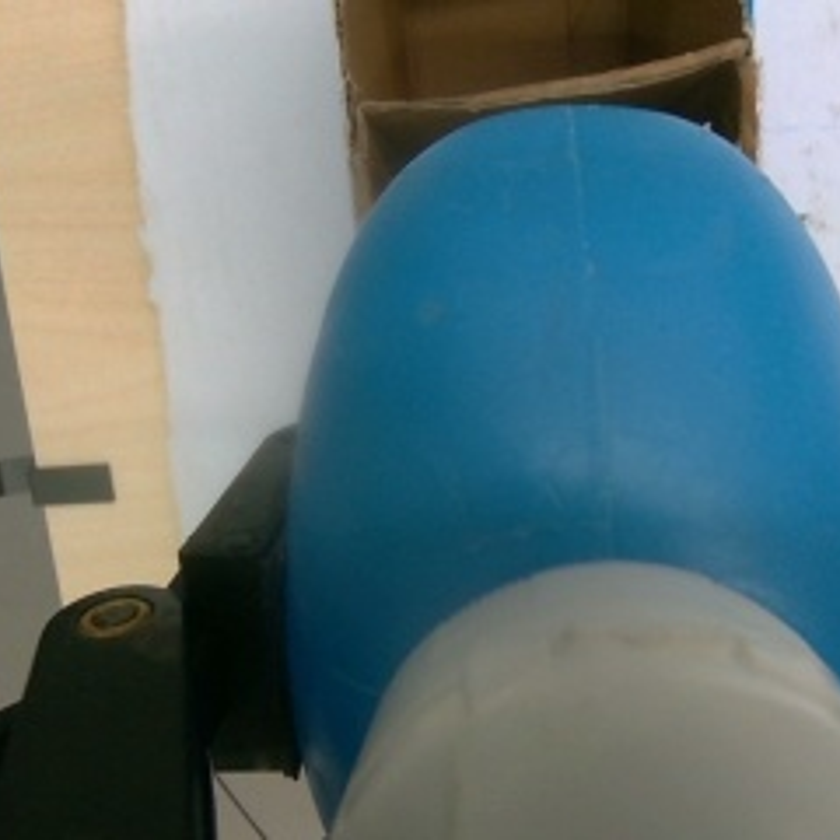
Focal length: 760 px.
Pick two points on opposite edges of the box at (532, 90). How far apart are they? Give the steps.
Real size ~ 9.9 cm
Endpoints: (346, 107), (754, 71)
Size in pixels = sqrt((754 - 346)**2 + (107 - 71)**2) = 410 px
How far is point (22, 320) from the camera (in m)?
0.397
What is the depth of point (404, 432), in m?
0.074
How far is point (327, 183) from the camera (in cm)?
36.1
